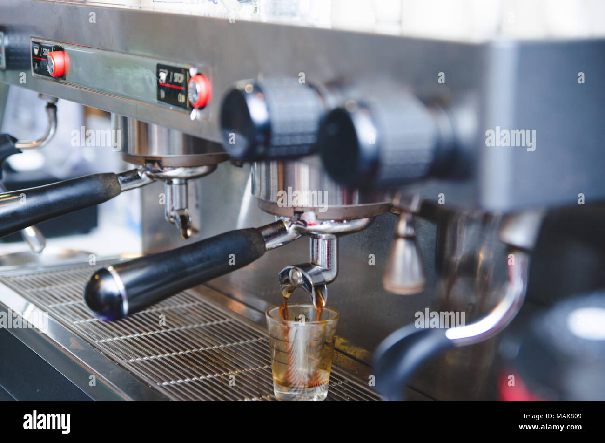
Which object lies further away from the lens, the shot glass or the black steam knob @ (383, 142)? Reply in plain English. Probably the shot glass.
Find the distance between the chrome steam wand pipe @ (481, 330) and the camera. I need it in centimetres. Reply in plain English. Depth: 57.5 cm.
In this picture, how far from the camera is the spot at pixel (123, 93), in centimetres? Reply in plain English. It's 69.3 cm away.
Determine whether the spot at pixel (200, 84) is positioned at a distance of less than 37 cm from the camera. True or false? False.
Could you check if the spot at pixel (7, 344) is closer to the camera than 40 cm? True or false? False.
